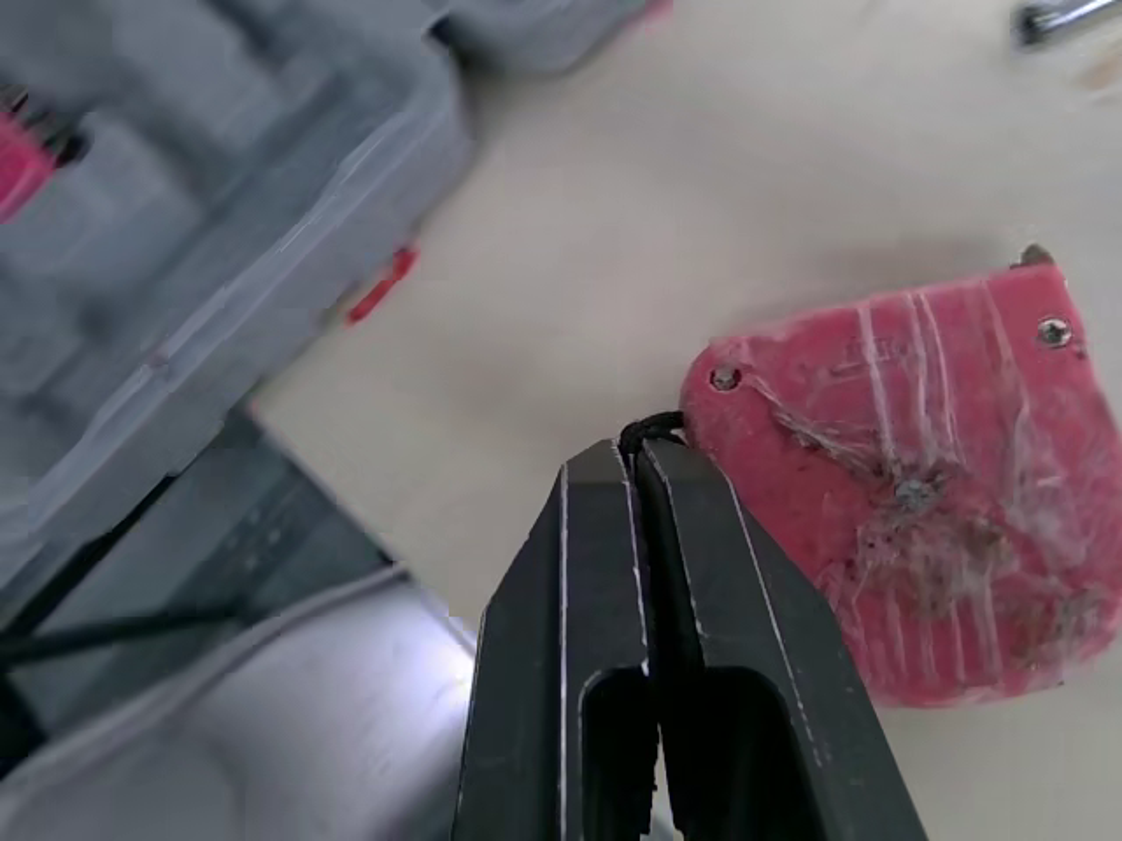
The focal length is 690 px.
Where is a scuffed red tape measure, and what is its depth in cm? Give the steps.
Location: (921, 445)
Edge pixels: (867, 302), (977, 700)
Size in pixels = sqrt((977 - 867)**2 + (700 - 302)**2) = 413 px
Actual size ~ 5.6 cm
Depth = focal length * actual size / size in pixels = 690 * 5.6 / 413 = 9.4 cm
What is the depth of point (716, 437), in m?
0.101
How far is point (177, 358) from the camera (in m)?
0.119
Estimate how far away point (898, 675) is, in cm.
9.4
